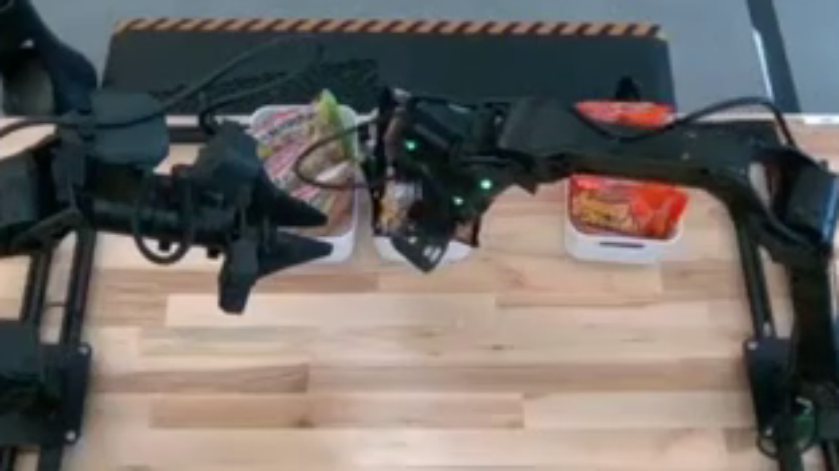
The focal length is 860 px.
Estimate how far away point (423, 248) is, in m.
0.918
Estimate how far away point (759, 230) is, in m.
0.719
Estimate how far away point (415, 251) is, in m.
0.918
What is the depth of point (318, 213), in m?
0.787
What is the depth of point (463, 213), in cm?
94.1
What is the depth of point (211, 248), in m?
0.739
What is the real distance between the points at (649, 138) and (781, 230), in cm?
13.2
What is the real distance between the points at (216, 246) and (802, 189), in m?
0.501
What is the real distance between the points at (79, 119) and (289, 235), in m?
0.195
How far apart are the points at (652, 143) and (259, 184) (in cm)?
34.5
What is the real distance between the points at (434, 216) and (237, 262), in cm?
32.3
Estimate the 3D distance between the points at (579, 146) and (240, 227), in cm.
30.6
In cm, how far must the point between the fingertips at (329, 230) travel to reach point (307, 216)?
2.6
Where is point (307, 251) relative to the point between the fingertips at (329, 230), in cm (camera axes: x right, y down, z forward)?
-1.7, 2.0, -2.6
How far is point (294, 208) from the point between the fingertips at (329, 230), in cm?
3.8
